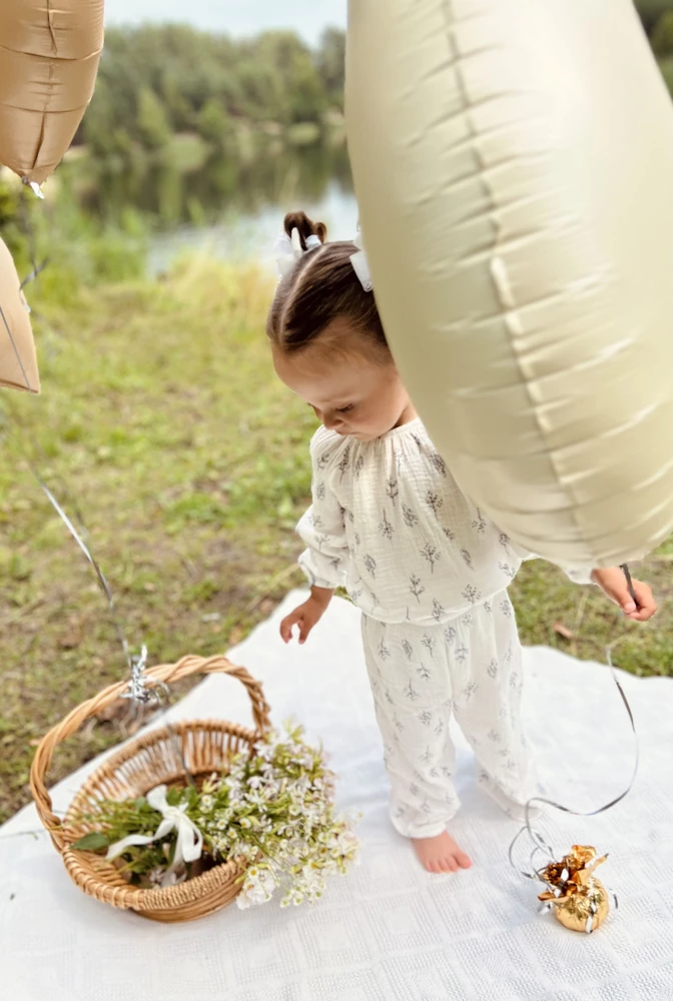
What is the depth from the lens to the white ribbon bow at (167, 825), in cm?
132.7
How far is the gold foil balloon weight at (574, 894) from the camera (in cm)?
122.3
